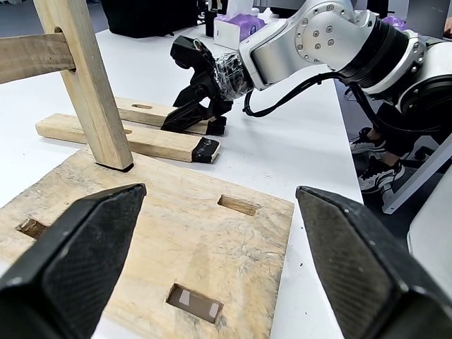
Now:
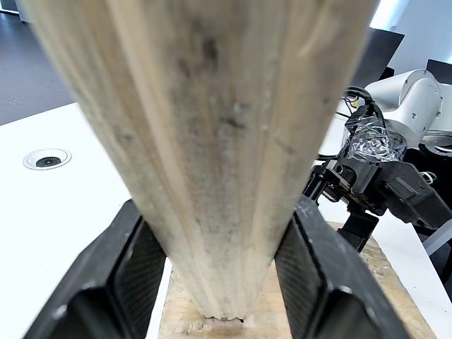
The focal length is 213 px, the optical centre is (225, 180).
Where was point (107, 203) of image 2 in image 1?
[19, 165]
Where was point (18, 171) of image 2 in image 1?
out of view
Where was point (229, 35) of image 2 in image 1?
out of view
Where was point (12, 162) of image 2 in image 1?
out of view
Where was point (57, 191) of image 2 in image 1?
out of view
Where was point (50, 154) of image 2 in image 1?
out of view
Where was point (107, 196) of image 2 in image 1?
[20, 160]
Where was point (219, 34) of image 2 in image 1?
out of view
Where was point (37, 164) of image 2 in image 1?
out of view
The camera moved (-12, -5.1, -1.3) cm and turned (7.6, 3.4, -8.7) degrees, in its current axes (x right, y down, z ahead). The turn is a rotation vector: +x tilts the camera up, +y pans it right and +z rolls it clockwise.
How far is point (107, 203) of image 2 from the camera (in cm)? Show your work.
Match in image 1: (19, 165)
Lens distortion: small
Without the rotation = (19, 165) rotated by (-7.6, -3.4, 8.7) degrees = (-2, 160)
Disparity in x = -2 - 107 = -109 px
Pixels from centre = -2 - 225 = -227 px
Depth = (focal length × move right - pixels from centre × move ahead) / disparity = (213 × (-12) - (-227) × (-1.3)) / (-109) = (-2556 - 295.1) / (-109) = -2851.1 / (-109) = 26.2 cm
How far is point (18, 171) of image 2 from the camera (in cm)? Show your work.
Match in image 1: out of view, so can't triangulate
Depth ≈ 26.5 cm
